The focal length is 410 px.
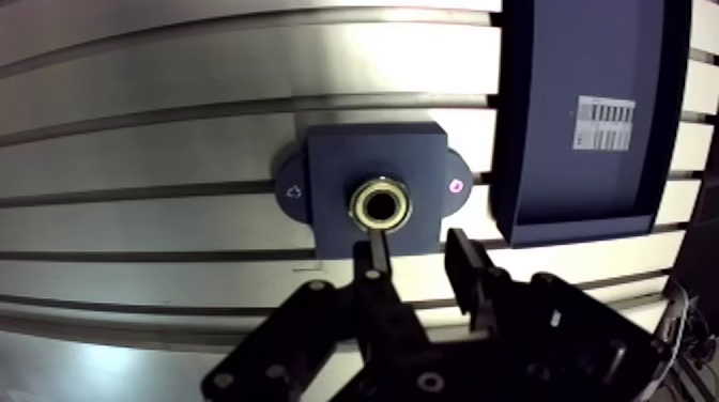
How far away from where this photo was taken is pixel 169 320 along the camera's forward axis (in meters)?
0.298

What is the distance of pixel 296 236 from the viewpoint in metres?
0.265

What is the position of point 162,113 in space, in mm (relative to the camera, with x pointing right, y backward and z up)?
(-112, -231, 56)

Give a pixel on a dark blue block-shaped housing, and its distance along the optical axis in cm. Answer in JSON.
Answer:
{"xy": [325, 160], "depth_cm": 21.6}

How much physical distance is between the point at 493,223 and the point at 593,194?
0.078 meters

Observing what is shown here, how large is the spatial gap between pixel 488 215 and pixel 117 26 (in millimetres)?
264

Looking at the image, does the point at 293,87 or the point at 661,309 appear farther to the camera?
the point at 661,309

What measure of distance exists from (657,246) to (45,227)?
510 mm

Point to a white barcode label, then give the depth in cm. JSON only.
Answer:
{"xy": [607, 121], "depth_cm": 22.8}

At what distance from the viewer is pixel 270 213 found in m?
0.257

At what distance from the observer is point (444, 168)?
22.1cm

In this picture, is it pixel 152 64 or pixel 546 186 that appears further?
pixel 546 186

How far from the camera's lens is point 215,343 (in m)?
0.299

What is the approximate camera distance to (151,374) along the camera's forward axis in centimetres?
30.8

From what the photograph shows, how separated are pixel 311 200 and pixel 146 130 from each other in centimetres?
11.3

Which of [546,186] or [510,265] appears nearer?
[546,186]

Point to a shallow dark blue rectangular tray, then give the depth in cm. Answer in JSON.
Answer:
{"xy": [578, 44], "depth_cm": 20.7}

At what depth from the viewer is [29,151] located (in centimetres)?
22.9

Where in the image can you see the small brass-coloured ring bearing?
(382, 205)

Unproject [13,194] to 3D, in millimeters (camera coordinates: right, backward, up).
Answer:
(-257, -243, 9)

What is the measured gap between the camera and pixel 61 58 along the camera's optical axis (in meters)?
0.208
